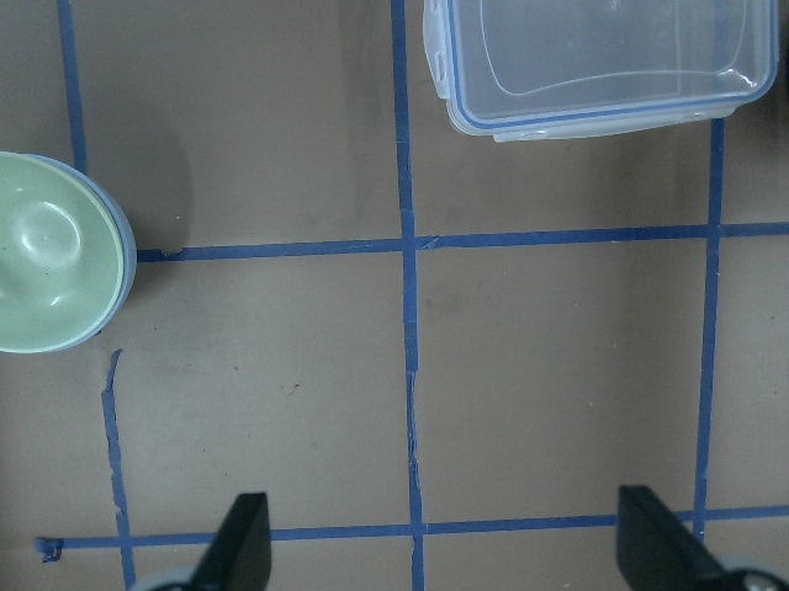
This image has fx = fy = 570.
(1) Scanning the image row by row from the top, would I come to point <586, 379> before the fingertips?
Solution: yes
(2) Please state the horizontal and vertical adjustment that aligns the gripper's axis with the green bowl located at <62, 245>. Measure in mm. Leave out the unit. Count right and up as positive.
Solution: [-265, 65]
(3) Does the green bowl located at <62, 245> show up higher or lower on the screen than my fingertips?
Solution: higher
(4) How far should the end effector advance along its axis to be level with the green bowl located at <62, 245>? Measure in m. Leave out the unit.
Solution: 0.279
